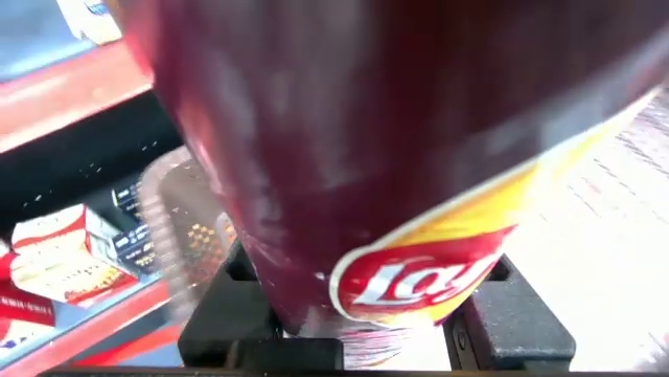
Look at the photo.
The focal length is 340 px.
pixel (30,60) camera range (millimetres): 261
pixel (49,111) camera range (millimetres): 265
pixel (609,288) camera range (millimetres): 289
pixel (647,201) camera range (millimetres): 318
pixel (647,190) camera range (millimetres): 322
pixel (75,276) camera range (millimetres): 498
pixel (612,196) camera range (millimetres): 324
